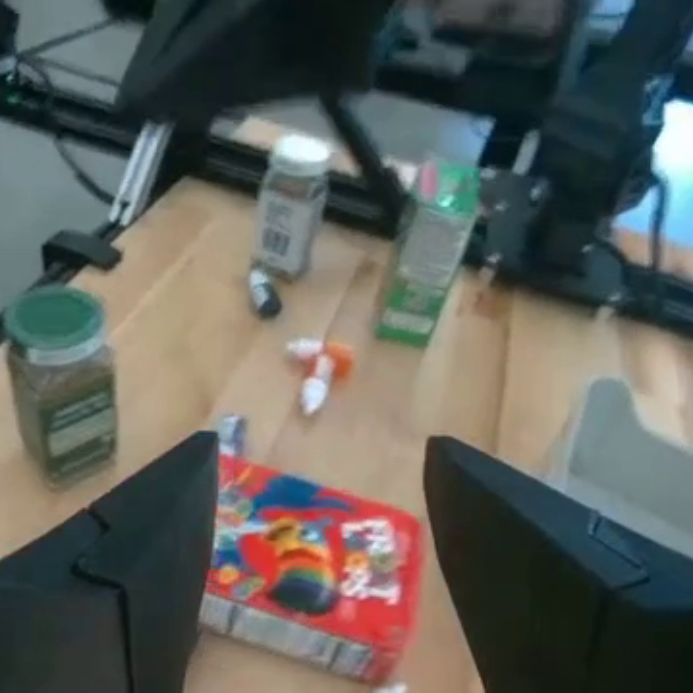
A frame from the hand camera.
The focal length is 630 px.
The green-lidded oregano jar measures 5.0 cm across.
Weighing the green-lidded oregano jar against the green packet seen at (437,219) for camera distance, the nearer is the green-lidded oregano jar.
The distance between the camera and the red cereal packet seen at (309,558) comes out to 29.4 cm.
